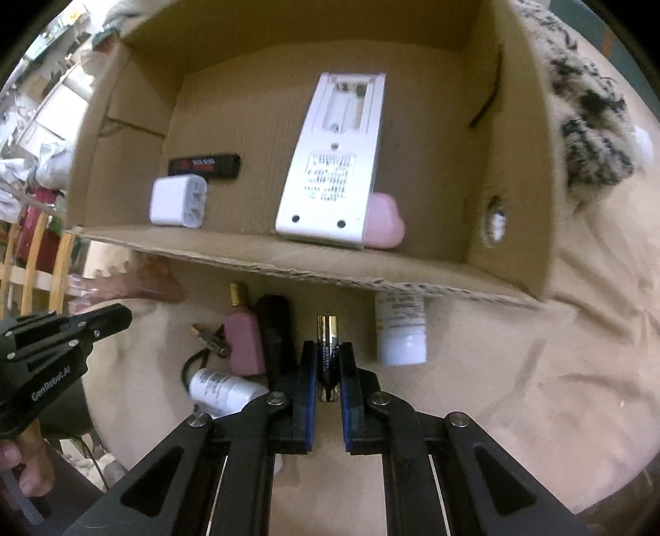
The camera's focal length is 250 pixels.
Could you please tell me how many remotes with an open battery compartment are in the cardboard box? There is one.
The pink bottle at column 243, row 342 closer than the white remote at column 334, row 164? no
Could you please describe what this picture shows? A black gripper holds a battery in front of an open cardboard box containing a white remote and a few small items, with bottles, keys and other objects on the brown paper-like surface outside it.
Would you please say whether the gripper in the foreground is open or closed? Closed around an object
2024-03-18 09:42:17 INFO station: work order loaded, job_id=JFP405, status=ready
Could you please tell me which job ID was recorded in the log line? JFP405
